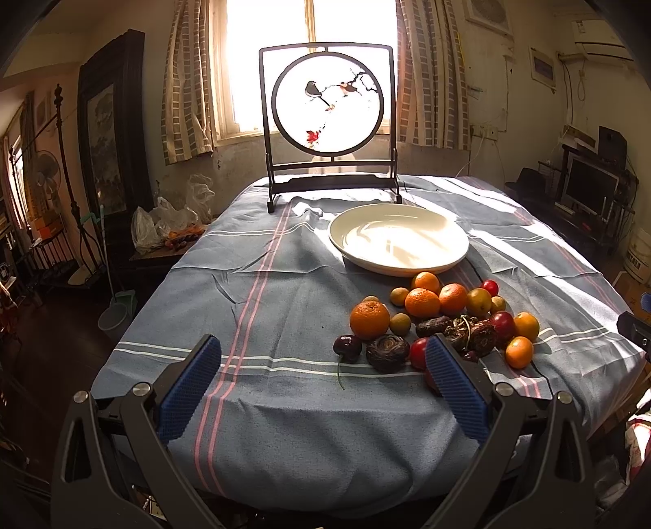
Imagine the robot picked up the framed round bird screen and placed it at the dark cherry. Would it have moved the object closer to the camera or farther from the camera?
closer

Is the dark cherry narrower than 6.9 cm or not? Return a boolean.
true

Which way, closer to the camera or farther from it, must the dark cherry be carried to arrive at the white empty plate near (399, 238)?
farther

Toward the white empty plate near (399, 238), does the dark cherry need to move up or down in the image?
up

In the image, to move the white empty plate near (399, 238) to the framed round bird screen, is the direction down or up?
up

